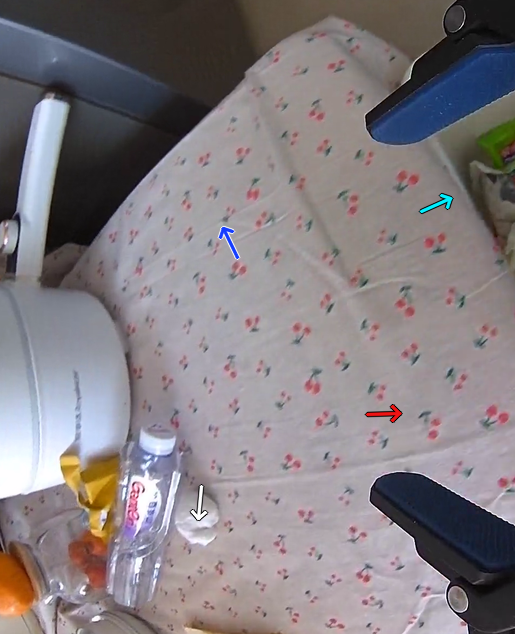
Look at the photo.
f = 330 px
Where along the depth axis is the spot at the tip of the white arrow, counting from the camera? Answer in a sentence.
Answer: The camera sees the spot at the tip of the white arrow at a depth of 298 mm.
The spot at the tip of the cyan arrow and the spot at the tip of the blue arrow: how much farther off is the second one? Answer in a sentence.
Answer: The front-to-back separation from the spot at the tip of the cyan arrow back to the spot at the tip of the blue arrow is 95 mm.
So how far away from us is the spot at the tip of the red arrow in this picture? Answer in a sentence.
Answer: The spot at the tip of the red arrow sits 230 mm from the camera.
